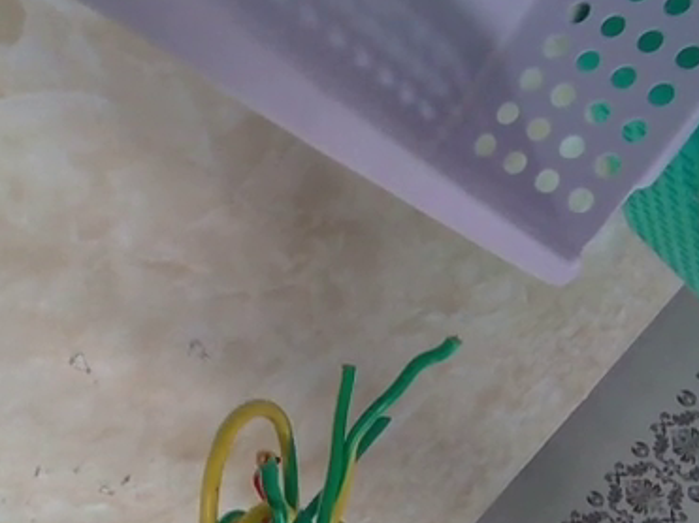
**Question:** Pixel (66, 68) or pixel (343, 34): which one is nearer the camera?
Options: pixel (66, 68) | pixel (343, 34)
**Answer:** pixel (66, 68)

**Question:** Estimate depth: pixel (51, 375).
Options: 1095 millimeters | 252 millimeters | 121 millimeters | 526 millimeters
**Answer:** 252 millimeters

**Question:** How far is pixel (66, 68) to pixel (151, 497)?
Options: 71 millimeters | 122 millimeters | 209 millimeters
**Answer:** 209 millimeters

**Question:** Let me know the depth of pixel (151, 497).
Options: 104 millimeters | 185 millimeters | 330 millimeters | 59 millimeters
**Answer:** 330 millimeters

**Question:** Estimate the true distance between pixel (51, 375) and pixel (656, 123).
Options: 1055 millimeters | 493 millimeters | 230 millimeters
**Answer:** 230 millimeters

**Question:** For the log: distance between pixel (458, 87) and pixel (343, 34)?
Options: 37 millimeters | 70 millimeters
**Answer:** 70 millimeters

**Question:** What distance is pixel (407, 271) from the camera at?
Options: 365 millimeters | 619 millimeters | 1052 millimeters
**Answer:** 365 millimeters

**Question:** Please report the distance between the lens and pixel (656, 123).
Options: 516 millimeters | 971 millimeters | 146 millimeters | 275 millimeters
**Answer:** 275 millimeters

